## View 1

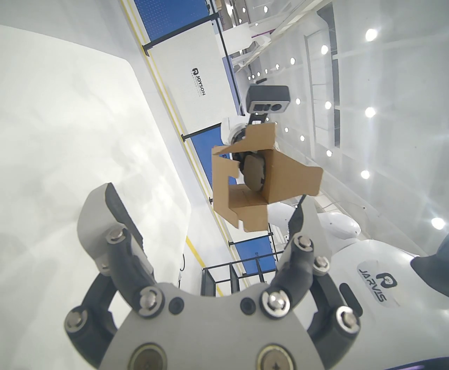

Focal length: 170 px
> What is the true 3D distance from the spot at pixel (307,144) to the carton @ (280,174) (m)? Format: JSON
{"estimate_m": 6.4}
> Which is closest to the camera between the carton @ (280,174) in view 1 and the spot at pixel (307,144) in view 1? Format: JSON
{"estimate": "carton @ (280,174) in view 1"}
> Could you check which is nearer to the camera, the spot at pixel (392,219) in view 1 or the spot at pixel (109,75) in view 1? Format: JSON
{"estimate": "spot at pixel (109,75) in view 1"}
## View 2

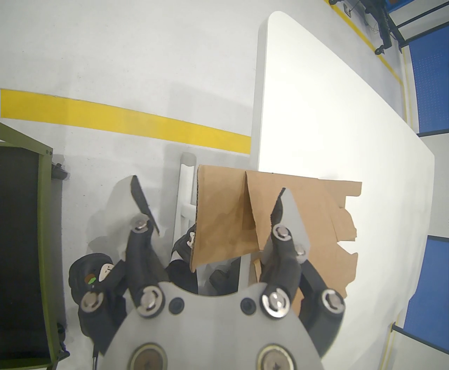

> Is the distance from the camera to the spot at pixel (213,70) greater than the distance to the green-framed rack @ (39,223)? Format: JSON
{"estimate": true}
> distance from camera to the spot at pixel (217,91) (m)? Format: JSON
{"estimate_m": 0.8}
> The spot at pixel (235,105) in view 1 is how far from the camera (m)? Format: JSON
{"estimate_m": 2.8}
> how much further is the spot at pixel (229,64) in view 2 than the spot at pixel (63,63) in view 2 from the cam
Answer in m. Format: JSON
{"estimate_m": 0.3}
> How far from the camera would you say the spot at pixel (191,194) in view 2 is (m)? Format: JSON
{"estimate_m": 0.7}
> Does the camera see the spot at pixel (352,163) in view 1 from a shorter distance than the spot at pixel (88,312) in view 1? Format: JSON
{"estimate": false}
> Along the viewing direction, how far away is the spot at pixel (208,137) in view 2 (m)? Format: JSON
{"estimate_m": 0.8}
